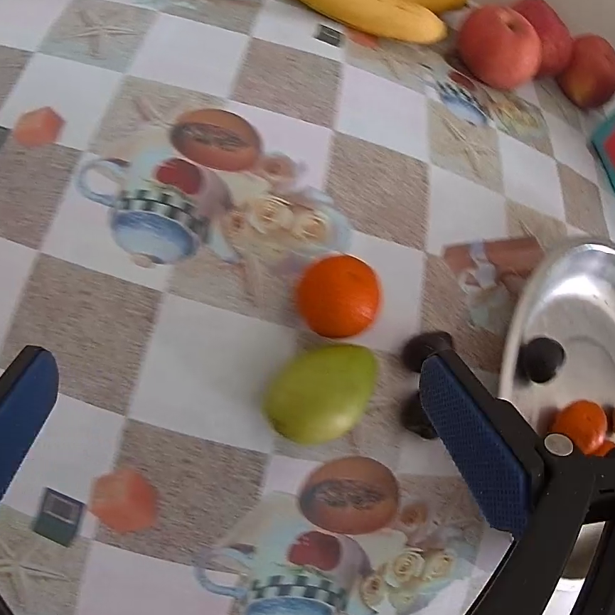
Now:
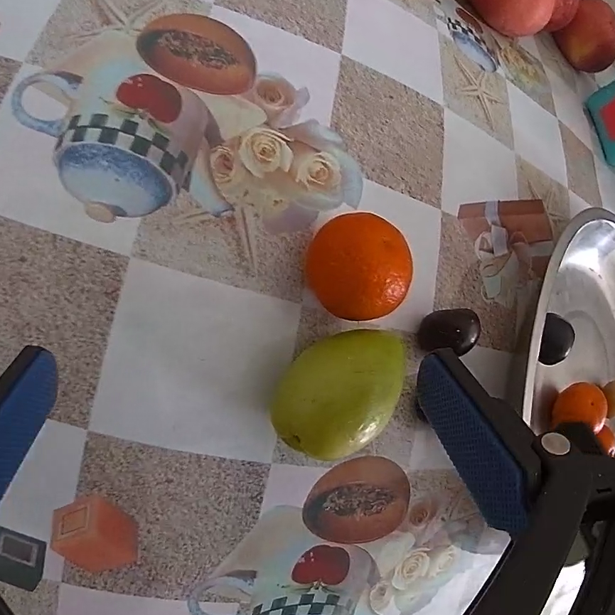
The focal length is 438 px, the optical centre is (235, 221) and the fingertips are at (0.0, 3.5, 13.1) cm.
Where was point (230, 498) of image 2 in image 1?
[235, 479]
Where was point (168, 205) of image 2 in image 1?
[192, 255]
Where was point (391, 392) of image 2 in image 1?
[357, 391]
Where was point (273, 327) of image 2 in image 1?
[273, 346]
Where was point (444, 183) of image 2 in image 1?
[429, 228]
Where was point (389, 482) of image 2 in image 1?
[379, 482]
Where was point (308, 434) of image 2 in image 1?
[288, 420]
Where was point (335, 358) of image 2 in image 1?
[310, 363]
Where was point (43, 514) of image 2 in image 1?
[84, 481]
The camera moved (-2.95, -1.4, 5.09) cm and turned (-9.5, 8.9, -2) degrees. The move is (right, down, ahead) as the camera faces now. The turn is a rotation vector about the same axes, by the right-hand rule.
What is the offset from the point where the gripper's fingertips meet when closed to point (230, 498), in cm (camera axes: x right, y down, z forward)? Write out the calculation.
Match in image 1: (235, 479)
Lens distortion: large, but it mostly cancels out here
With the camera's turn undone = (235, 479) rotated by (9.5, -8.9, 2) degrees = (162, 390)
Disparity in y = 390 - 498 = -108 px
Pixels from centre = 390 - 221 = 169 px
Depth = (focal length × move down - pixels from centre × move ahead) / disparity = (438 × (-1.4) - 169 × 5.09) / (-108) = (-613.2 - 860.21) / (-108) = -1473.41 / (-108) = 13.6 cm
Right of the camera ≈ -0.2 cm
Down from the camera ≈ 10.0 cm
Offset = (right, down, depth) - fingertips = (-0.2, 10.0, 13.6) - (0.0, 3.5, 13.1) = (-0.2, 6.5, 0.5) cm
Between the fingers? no
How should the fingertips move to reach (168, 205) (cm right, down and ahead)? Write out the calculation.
Match in image 1: (192, 255)
Lens distortion: small
With the camera's turn undone = (192, 255) rotated by (9.5, -8.9, 2) degrees = (122, 179)
Disparity in x = 122 - 168 = -46 px
Pixels from centre = 122 - 235 = -113 px
Depth = (focal length × move right - pixels from centre × move ahead) / disparity = (438 × (-2.95) - (-113) × 5.09) / (-46) = (-1292.1 - (-575.17)) / (-46) = -716.93 / (-46) = 15.6 cm
Right of the camera = (x - centre x) × depth / focal length = (168 - 235) × 15.6 / 438 = -2.4 cm
Down from the camera = (y - centre y) × depth / focal length = (205 - 221) × 15.6 / 438 = -0.6 cm
Offset = (right, down, depth) - fingertips = (-2.4, -0.6, 15.6) - (0.0, 3.5, 13.1) = (-2.4, -4.1, 2.5) cm
Between the fingers? no
